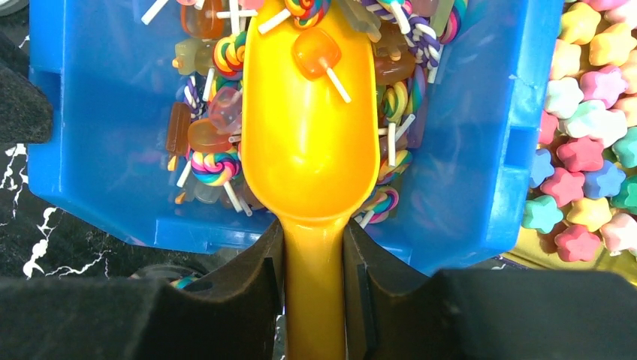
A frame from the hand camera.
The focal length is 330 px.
Prompt: In this picture, how far from the camera is pixel (29,209)? [millimeters] Leave out the unit.
Response: 213

Prompt: Give the pixel coordinates of the yellow scoop.
Response: (308,142)

Prompt: Where in the image do you see the blue bin, and how far from the camera (in millimeters)?
Response: (98,112), 110 mm

